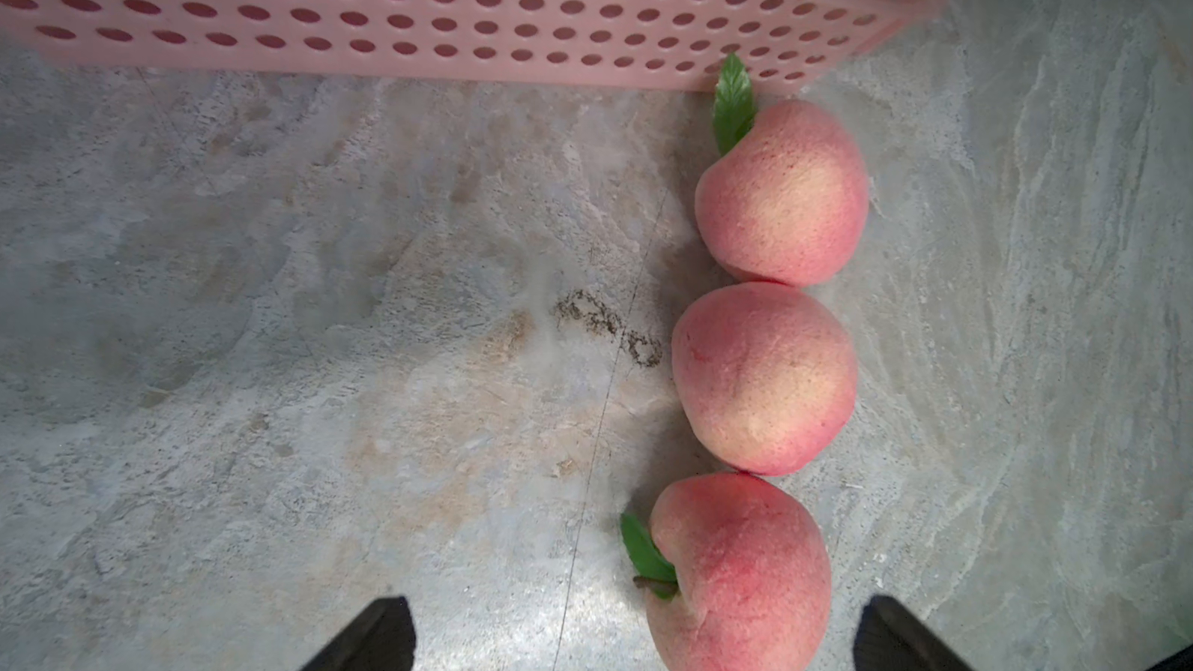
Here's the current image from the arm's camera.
1. Compute the depth of the peach at (766, 364) in camera coordinates. Tell me briefly.
Approximately 18.8 centimetres.
2. need width of the peach at (766, 364)
Tell me briefly.
roughly 7.4 centimetres
